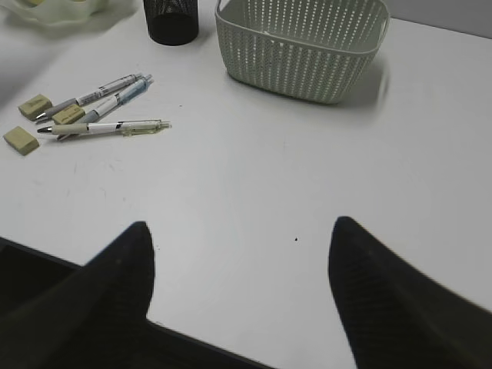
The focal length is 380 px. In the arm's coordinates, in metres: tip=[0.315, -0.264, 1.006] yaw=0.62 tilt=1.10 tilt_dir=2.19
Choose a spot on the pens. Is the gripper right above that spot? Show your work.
Pens: at (100, 111)
Spot straight below the gripper: below the image
Offset right in the image ~ -0.164 m
Offset up in the image ~ 0.288 m
Image right, in the arm's axes = (cos(yaw), sin(yaw)) = (cos(0.62), sin(0.62)) = (0.814, 0.581)
Image up, in the arm's axes = (-sin(yaw), cos(yaw)) = (-0.581, 0.814)
Move = offset right * image right + offset up * image up = -0.164 * (0.814, 0.581) + 0.288 * (-0.581, 0.814) = (-0.301, 0.139) m
Goal = tip + move = (0.315, -0.264) + (-0.301, 0.139) = (0.014, -0.125) m
Length of the move = sqrt((-0.301)**2 + 0.139**2) = 0.332 m
Lined up (within 0.02 m)? 0.332 >= 0.02, so no
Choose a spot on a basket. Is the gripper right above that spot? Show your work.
Basket: at (300, 54)
Spot straight below the gripper: below the image
Offset right in the image ~ 0.072 m
Offset up in the image ~ 0.320 m
Image right, in the arm's axes = (cos(yaw), sin(yaw)) = (cos(0.62), sin(0.62)) = (0.814, 0.581)
Image up, in the arm's axes = (-sin(yaw), cos(yaw)) = (-0.581, 0.814)
Move = offset right * image right + offset up * image up = 0.072 * (0.814, 0.581) + 0.320 * (-0.581, 0.814) = (-0.127, 0.302) m
Goal = tip + move = (0.315, -0.264) + (-0.127, 0.302) = (0.188, 0.038) m
Length of the move = sqrt((-0.127)**2 + 0.302**2) = 0.328 m
Lined up (within 0.02 m)? 0.328 >= 0.02, so no
